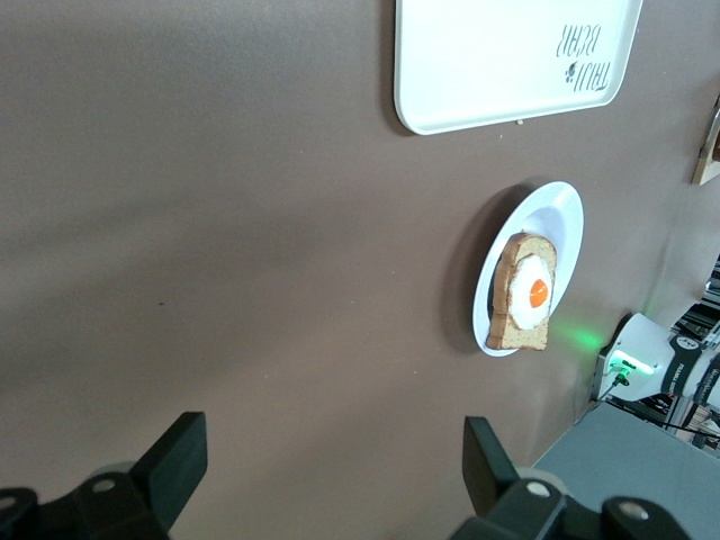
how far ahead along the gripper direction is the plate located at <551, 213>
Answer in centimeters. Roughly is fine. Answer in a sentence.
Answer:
The axial distance from the jaws to the plate located at <551, 213> is 36 centimeters.
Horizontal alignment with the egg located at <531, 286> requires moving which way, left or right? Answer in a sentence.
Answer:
To center on the egg located at <531, 286>, the arm must translate right.
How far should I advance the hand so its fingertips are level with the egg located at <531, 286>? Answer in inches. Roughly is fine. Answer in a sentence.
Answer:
To be level with the egg located at <531, 286>, the gripper must still advance 14 inches.
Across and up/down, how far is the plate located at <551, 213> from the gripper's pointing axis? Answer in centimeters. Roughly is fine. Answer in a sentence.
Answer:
In the gripper's own frame, pointing the fingers straight at the plate located at <551, 213> calls for a shift of 23 centimeters right and 10 centimeters up.
